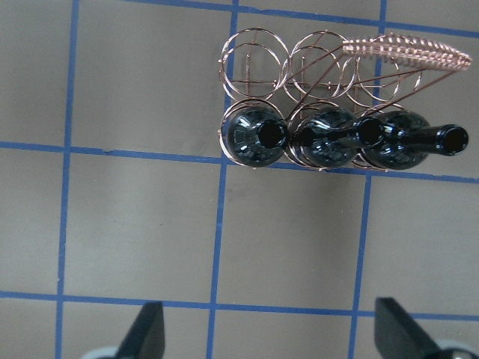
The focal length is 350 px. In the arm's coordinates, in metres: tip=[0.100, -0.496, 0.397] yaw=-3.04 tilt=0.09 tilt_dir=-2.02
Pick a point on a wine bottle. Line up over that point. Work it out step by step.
Wine bottle: at (409, 140)
Spot straight below the gripper: (237, 212)
Gap right in the image ≈ 0.179 m
Gap up in the image ≈ 0.095 m
Image right, in the arm's axes = (cos(yaw), sin(yaw)) = (cos(-3.04), sin(-3.04)) = (-0.995, -0.101)
Image up, in the arm's axes = (-sin(yaw), cos(yaw)) = (0.101, -0.995)
Move = gap right × image right + gap up × image up = 0.179 × (-0.995, -0.101) + 0.095 × (0.101, -0.995) = (-0.169, -0.113) m
Goal = tip + move = (0.100, -0.496) + (-0.169, -0.113) = (-0.069, -0.609) m
Length of the move = √((-0.169)² + (-0.113)²) = 0.203 m
Lined up to begin with (within 0.02 m)? 0.203 ≥ 0.02, so no
